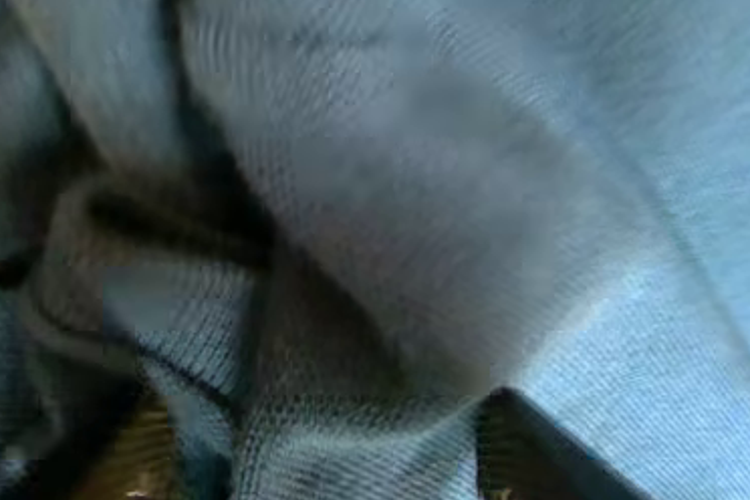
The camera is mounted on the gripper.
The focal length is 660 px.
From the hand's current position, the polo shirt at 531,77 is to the right.
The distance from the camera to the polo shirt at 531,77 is 10.3 cm.
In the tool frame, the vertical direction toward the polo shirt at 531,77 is up.
